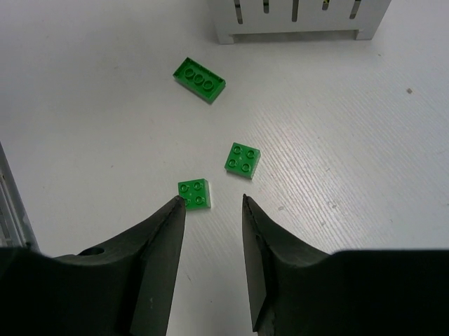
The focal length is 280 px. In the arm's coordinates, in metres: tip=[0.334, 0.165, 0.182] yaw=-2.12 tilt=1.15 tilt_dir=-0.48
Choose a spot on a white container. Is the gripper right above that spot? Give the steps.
White container: pixel (236, 17)
Spot straight below the gripper: (242, 224)
Gap right in the image ≈ 0.001 m
Gap up in the image ≈ 0.233 m
Image right, in the arm's axes = (cos(yaw), sin(yaw)) = (cos(-2.12), sin(-2.12)) = (-0.522, -0.853)
Image up, in the arm's axes = (-sin(yaw), cos(yaw)) = (0.853, -0.522)
Move = gap right × image right + gap up × image up = 0.001 × (-0.522, -0.853) + 0.233 × (0.853, -0.522) = (0.198, -0.122) m
Goal = tip + move = (0.334, 0.165) + (0.198, -0.122) = (0.532, 0.043) m
Length of the move = √(0.198² + (-0.122)²) = 0.233 m
Lined up (within 0.02 m)? 0.233 ≥ 0.02, so no
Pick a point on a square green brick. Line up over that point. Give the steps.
Square green brick: pixel (193, 190)
Spot straight below the gripper: (242, 224)
Gap right in the image ≈ -0.053 m
Gap up in the image ≈ 0.037 m
Image right, in the arm's axes = (cos(yaw), sin(yaw)) = (cos(-2.12), sin(-2.12)) = (-0.522, -0.853)
Image up, in the arm's axes = (-sin(yaw), cos(yaw)) = (0.853, -0.522)
Move = gap right × image right + gap up × image up = -0.053 × (-0.522, -0.853) + 0.037 × (0.853, -0.522) = (0.059, 0.026) m
Goal = tip + move = (0.334, 0.165) + (0.059, 0.026) = (0.393, 0.191) m
Length of the move = √(0.059² + 0.026²) = 0.064 m
Lined up to begin with (within 0.02 m)? 0.064 ≥ 0.02, so no
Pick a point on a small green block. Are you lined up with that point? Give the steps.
Small green block: pixel (193, 76)
Spot straight below the gripper: (242, 224)
Gap right in the image ≈ -0.058 m
Gap up in the image ≈ 0.185 m
Image right, in the arm's axes = (cos(yaw), sin(yaw)) = (cos(-2.12), sin(-2.12)) = (-0.522, -0.853)
Image up, in the arm's axes = (-sin(yaw), cos(yaw)) = (0.853, -0.522)
Move = gap right × image right + gap up × image up = -0.058 × (-0.522, -0.853) + 0.185 × (0.853, -0.522) = (0.188, -0.047) m
Goal = tip + move = (0.334, 0.165) + (0.188, -0.047) = (0.522, 0.118) m
Length of the move = √(0.188² + (-0.047)²) = 0.194 m
Lined up (within 0.02 m)? 0.194 ≥ 0.02, so no
